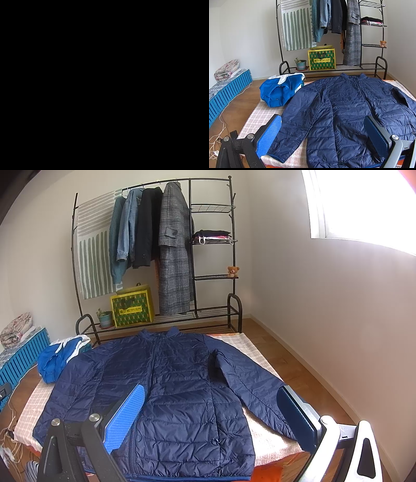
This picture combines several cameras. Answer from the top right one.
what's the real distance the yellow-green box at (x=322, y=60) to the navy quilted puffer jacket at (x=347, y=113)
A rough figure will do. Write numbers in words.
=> ninety centimetres
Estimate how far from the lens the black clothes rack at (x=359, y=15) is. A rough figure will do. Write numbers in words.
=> eighty-two centimetres
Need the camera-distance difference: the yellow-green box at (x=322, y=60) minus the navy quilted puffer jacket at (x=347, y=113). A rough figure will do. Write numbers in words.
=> seventy-eight centimetres
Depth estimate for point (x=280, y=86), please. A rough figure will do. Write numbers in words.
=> sixty-five centimetres
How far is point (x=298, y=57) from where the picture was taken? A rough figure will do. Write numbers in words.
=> one hundred sixty-five centimetres
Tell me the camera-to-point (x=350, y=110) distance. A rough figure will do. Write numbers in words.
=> forty-six centimetres
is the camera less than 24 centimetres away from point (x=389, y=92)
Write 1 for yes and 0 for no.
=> 0
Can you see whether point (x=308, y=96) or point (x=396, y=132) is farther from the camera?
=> point (x=308, y=96)
